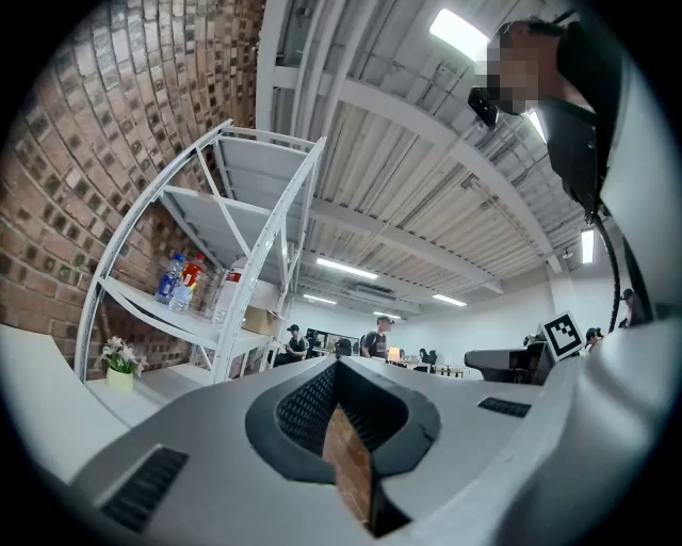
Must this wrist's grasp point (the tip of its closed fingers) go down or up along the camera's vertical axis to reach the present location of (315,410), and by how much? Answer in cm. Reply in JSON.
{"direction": "down", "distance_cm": 2.5}

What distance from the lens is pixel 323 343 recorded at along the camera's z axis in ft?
15.308

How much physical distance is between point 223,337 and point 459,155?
1.874 meters

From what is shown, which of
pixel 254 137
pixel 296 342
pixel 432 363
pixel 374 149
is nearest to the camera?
pixel 254 137

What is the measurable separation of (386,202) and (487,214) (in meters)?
1.536

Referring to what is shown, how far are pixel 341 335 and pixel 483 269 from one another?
428.5 centimetres

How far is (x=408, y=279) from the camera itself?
13.403 ft

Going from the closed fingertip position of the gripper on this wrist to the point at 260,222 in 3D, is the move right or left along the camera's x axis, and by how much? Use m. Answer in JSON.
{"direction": "left", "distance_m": 0.306}

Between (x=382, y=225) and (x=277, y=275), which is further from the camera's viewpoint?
(x=382, y=225)

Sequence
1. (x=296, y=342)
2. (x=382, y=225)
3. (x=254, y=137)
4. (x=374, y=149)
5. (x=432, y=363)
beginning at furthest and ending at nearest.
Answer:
(x=432, y=363), (x=296, y=342), (x=382, y=225), (x=374, y=149), (x=254, y=137)

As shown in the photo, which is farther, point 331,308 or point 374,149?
point 331,308

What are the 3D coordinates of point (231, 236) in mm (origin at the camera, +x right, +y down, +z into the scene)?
(-525, -167, 675)

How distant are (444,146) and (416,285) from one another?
12.264 feet

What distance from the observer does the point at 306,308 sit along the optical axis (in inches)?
201.60

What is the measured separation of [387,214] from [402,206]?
0.304 metres

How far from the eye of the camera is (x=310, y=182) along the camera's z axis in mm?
796

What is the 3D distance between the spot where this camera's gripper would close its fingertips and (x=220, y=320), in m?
0.608

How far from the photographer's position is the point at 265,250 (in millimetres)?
432

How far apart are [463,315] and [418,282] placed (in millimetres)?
1881

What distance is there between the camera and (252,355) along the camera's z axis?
2887 millimetres

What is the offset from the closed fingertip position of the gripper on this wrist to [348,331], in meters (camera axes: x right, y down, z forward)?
(0.229, 1.866, 4.847)

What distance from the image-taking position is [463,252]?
267.2 cm

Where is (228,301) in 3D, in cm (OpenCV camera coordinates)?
(-41.9, 11.2, 52.2)

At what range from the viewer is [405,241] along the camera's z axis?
98.35 inches

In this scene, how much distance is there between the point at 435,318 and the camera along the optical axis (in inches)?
189.50

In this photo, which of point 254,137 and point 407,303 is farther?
point 407,303

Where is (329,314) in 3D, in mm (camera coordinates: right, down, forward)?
(-382, 1396, 5115)
